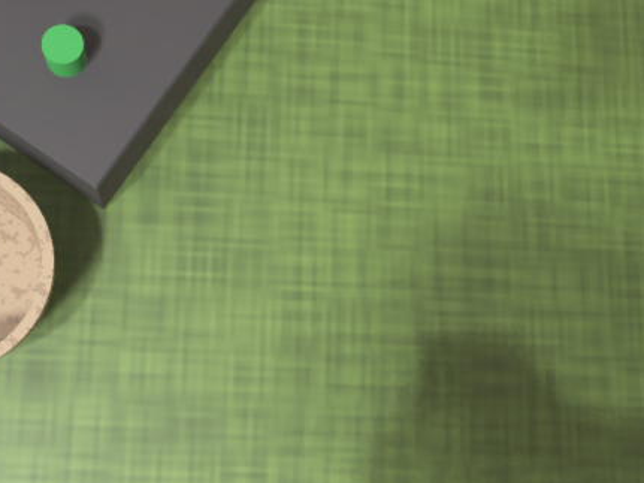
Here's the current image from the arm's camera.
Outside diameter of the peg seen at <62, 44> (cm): 0.7
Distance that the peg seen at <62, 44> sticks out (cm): 0.7
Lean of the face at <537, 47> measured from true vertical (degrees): 90
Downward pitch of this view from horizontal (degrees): 77
